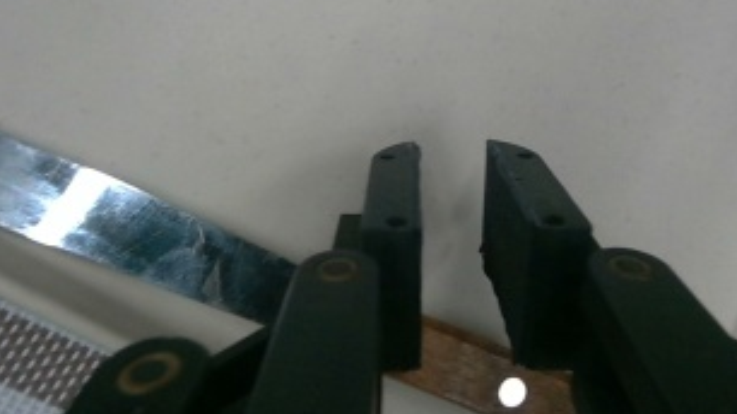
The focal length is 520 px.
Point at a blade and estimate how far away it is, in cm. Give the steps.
Position in the image: (32, 191)
Edges: (70, 252), (100, 173)
Span in the image = √((100 - 70)² + (252 - 173)²) = 85 px
Actual span ≈ 1.6 cm
Distance from the camera = focal length × actual span / span in the image = 520 × 1.6 / 85 = 9.8 cm
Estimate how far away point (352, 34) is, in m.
0.119
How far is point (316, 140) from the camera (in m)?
0.115
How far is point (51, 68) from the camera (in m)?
0.101
